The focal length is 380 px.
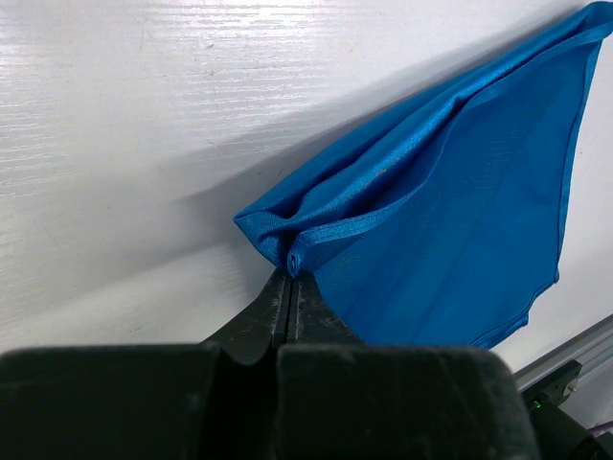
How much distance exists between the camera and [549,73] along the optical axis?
0.205 meters

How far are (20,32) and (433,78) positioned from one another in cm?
16.3

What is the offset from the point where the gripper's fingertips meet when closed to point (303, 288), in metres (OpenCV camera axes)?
(0.004, 0.001, -0.031)

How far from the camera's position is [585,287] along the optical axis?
390mm

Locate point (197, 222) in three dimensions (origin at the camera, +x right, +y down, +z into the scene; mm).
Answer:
(-46, -5, 155)

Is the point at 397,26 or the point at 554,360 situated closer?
the point at 397,26

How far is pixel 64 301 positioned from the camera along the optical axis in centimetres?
14.3

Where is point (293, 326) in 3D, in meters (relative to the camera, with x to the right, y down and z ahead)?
(-0.004, 0.022, 0.089)

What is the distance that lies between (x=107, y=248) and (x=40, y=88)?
0.190 ft

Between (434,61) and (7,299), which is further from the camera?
(434,61)

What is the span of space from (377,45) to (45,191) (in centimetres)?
14.1

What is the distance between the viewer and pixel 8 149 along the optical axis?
115 mm

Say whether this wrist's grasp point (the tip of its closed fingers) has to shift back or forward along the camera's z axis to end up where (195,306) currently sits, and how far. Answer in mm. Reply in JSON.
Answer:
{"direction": "forward", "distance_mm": 22}

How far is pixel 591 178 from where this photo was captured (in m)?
0.299

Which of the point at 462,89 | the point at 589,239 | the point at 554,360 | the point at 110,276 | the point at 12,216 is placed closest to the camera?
the point at 12,216

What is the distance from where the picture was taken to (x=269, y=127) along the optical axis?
153 millimetres

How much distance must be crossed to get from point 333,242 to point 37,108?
0.371 ft

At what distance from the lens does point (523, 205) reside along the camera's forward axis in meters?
0.251

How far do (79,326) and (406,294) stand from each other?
0.171m

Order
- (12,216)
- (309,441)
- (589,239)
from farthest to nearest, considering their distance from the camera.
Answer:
(589,239)
(12,216)
(309,441)

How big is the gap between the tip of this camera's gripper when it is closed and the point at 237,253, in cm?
3.5

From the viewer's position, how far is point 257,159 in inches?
6.15

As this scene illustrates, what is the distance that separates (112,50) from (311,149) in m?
0.083

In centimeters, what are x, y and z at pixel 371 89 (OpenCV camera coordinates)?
(2.8, -6.6, 16.8)

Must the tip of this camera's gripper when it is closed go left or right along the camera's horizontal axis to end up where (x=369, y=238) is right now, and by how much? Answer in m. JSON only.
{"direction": "right", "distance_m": 0.036}

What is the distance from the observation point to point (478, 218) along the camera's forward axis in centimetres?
23.1

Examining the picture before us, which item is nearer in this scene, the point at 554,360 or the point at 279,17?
the point at 279,17
